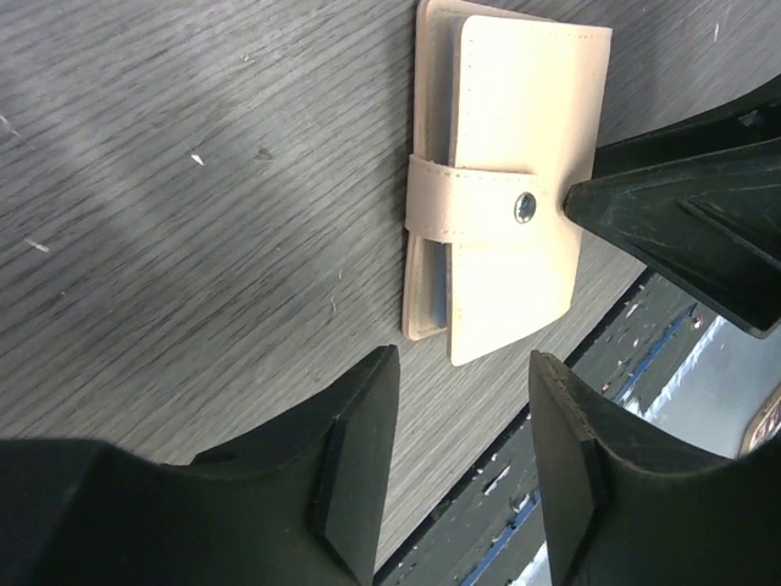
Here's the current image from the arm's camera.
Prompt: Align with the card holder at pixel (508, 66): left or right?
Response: Right.

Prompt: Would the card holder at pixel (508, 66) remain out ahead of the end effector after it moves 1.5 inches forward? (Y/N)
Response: Y.

